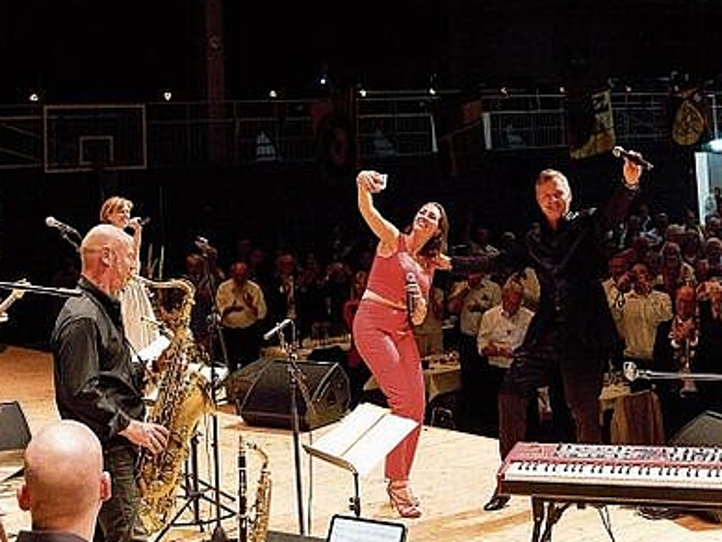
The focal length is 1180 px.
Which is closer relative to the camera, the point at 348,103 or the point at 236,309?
the point at 236,309

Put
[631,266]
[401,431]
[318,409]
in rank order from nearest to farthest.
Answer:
[401,431], [318,409], [631,266]

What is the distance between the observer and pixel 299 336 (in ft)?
32.6

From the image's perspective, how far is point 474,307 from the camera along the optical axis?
337 inches

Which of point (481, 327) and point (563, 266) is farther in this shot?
point (481, 327)

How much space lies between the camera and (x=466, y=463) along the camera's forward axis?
21.0 feet

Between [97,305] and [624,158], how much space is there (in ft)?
7.30

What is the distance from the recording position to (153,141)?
14.3 metres

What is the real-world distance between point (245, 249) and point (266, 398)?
380 cm

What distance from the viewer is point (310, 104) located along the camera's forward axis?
14.7 m

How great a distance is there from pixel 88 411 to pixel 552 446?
1537mm

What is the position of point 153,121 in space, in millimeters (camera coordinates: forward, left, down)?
(14410, 2468, -1786)

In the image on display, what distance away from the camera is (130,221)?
6120 millimetres

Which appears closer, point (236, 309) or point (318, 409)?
point (318, 409)

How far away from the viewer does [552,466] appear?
148 inches

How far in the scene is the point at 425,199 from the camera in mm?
15407

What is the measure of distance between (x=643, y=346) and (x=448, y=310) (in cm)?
199

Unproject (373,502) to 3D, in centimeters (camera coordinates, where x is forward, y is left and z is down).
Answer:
(567, -6, 110)

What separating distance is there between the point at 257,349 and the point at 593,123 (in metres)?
6.24

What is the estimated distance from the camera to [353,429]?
4.23 m

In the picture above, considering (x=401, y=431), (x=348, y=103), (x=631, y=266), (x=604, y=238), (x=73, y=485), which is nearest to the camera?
(x=73, y=485)

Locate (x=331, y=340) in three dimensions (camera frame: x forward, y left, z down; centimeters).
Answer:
(950, 23, 56)

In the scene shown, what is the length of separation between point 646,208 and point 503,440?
12.0 metres
